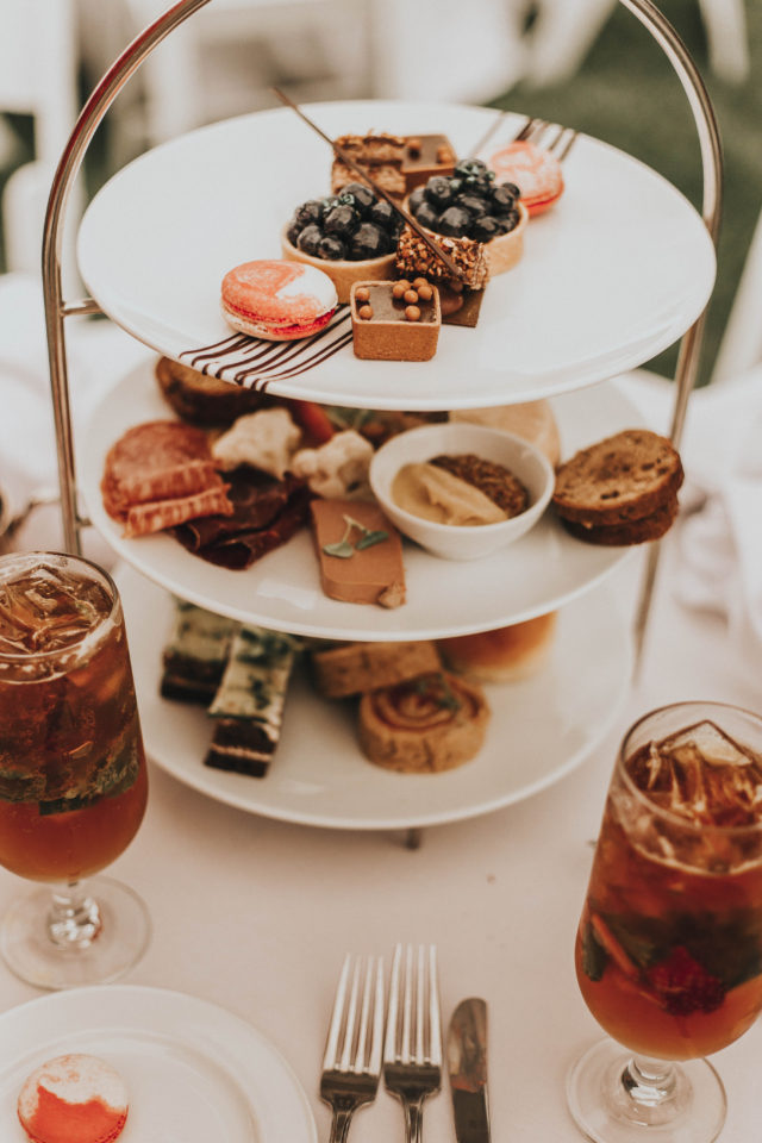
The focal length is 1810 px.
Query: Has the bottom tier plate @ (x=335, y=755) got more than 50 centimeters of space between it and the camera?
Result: yes
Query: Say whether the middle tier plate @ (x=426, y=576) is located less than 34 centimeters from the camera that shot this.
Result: no
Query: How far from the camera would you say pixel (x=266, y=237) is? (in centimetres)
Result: 79.1 centimeters
